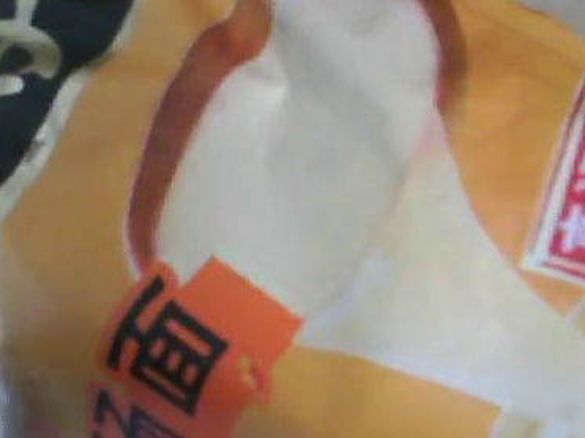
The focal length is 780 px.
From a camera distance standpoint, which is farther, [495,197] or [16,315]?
[16,315]

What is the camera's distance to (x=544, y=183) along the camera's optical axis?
0.076m

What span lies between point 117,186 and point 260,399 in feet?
0.100

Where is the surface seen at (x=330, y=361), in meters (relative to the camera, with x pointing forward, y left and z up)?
(0.080, -0.004, -0.015)

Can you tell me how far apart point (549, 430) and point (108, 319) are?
0.162ft

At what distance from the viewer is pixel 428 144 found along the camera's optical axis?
80 millimetres

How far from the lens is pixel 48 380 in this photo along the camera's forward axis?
0.316 ft

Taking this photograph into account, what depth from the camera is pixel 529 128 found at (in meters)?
0.077

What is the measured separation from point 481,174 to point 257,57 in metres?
0.030

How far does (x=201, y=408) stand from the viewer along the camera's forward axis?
0.283 ft

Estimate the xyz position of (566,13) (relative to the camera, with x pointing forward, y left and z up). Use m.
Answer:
(0.135, -0.047, 0.035)

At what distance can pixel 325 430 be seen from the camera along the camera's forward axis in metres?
0.079

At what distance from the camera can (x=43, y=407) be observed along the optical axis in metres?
0.098

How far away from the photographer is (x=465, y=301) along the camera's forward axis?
0.248ft

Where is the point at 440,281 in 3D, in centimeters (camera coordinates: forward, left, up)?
(7.7, -1.5, -0.6)

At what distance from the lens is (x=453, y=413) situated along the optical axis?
74 mm

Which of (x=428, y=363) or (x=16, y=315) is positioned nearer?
(x=428, y=363)
